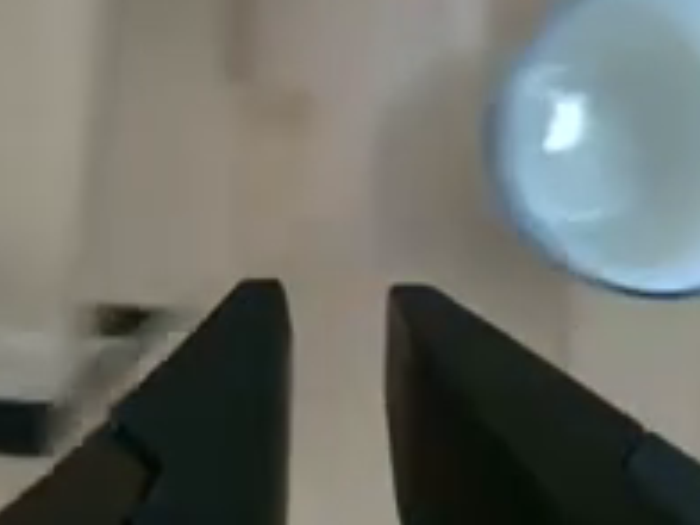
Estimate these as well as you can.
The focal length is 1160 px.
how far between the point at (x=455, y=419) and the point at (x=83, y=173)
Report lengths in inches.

7.4 inches

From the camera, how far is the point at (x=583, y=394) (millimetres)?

84 millimetres

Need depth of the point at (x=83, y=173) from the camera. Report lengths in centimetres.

25.8 centimetres

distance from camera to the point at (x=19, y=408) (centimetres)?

22.7 centimetres

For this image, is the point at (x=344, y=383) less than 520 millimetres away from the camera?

yes

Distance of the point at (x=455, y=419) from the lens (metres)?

0.085 metres

